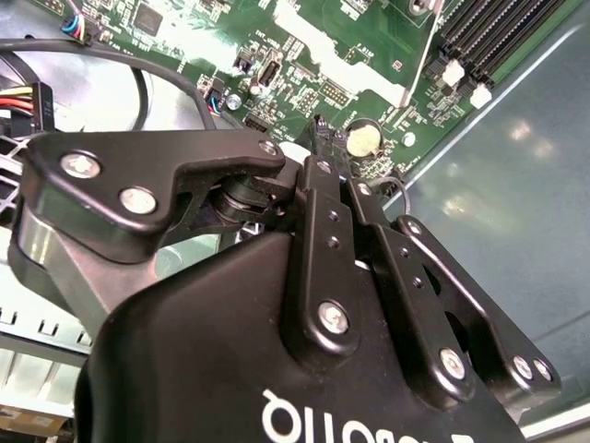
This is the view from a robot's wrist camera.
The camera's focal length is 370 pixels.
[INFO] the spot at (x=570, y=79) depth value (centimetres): 15.8
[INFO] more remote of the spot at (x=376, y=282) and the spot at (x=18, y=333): spot at (x=18, y=333)
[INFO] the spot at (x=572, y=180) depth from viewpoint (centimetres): 13.9
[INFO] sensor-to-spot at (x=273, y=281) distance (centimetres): 7.9
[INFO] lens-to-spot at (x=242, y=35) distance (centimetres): 17.2
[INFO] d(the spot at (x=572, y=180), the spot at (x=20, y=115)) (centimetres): 22.8
